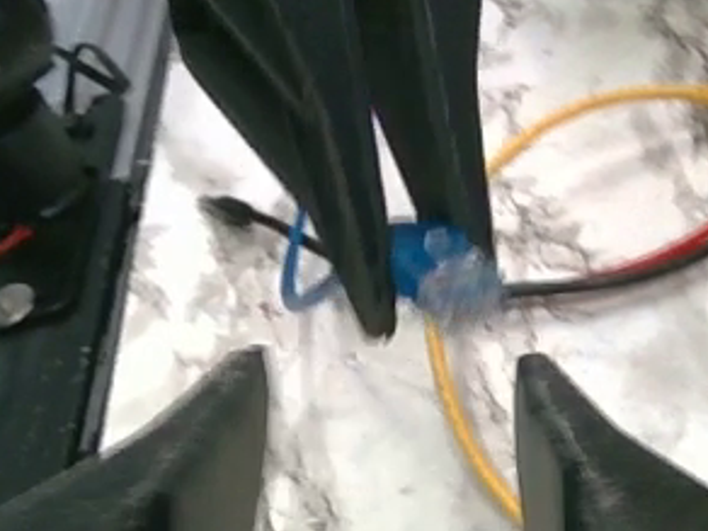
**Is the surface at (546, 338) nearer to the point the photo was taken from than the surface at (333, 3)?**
No

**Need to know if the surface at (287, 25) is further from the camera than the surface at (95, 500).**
Yes

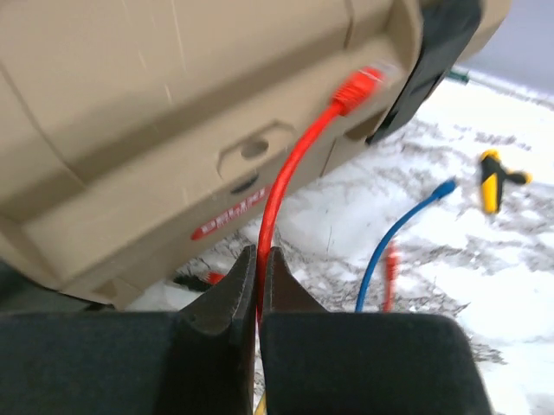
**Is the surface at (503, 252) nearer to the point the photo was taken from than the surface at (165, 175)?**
No

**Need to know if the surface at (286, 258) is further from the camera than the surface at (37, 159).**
Yes

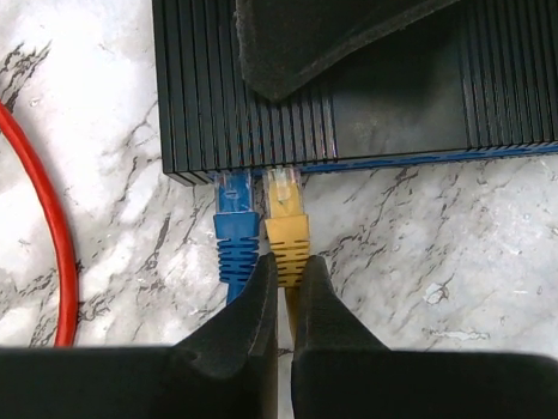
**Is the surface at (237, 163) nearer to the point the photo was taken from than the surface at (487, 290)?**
Yes

